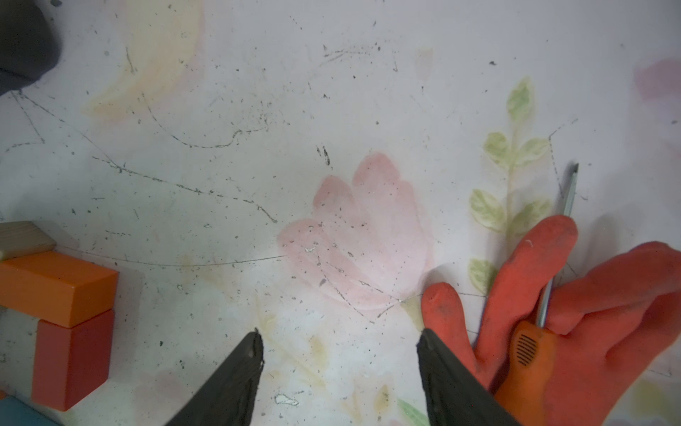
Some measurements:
Is the tool tip left of the orange block at x=53, y=286? -> no
What forward advance puts the fingertips level with the orange block at x=53, y=286? Give it in inches. -> around 2.3 inches
